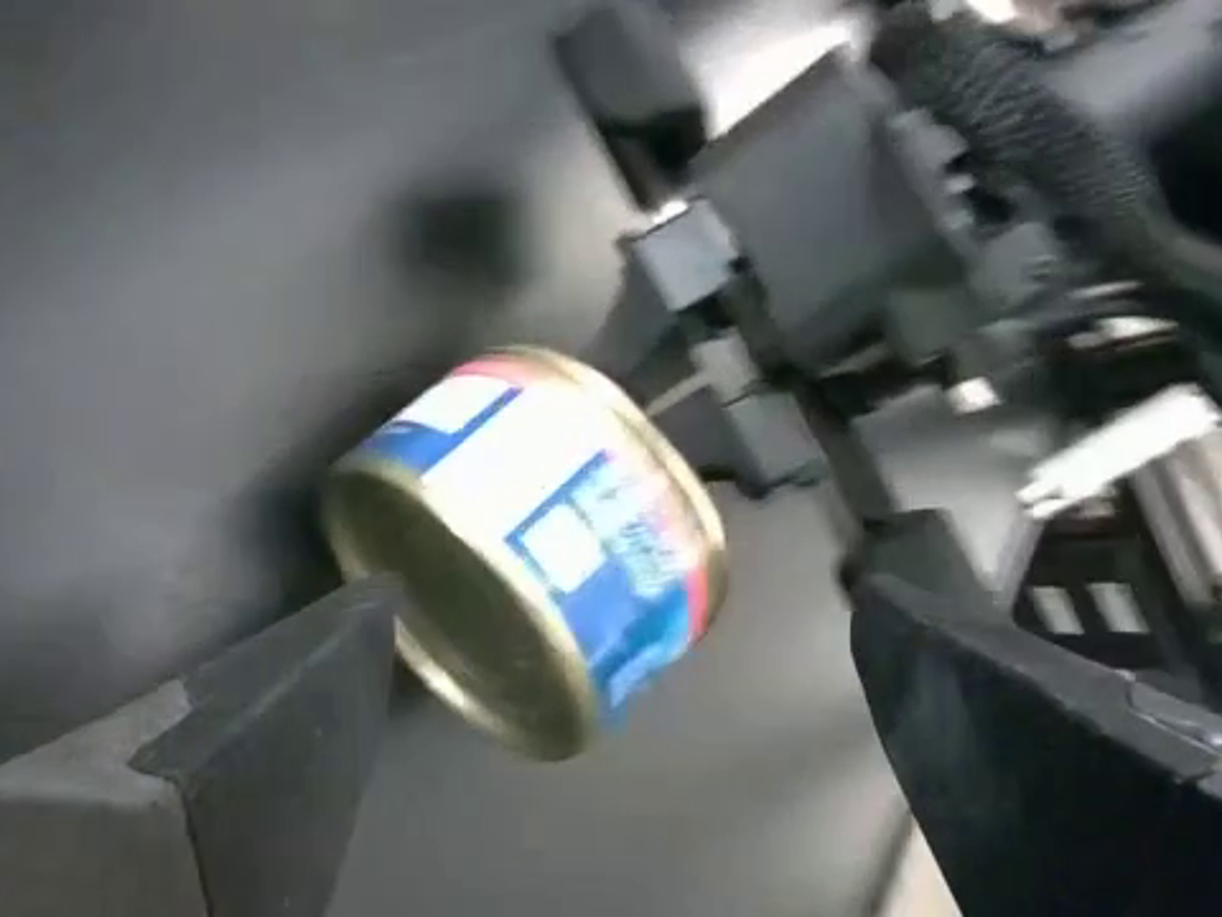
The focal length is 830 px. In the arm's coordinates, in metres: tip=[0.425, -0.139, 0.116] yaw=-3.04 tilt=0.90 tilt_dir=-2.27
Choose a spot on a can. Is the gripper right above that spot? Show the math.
Can: at (520, 495)
Where the gripper would land: (273, 632)
Gap right in the picture ≈ 0.011 m
Gap up in the picture ≈ 0.023 m
Picture right, in the arm's axes = (cos(yaw), sin(yaw)) = (cos(-3.04), sin(-3.04)) = (-0.995, -0.101)
Picture up, in the arm's axes = (-sin(yaw), cos(yaw)) = (0.101, -0.995)
Move = gap right × picture right + gap up × picture up = 0.011 × (-0.995, -0.101) + 0.023 × (0.101, -0.995) = (-0.009, -0.024) m
Goal = tip + move = (0.425, -0.139) + (-0.009, -0.024) = (0.416, -0.163) m
Length of the move = √((-0.009)² + (-0.024)²) = 0.026 m
Lined up (within 0.02 m)? 0.026 ≥ 0.02, so no
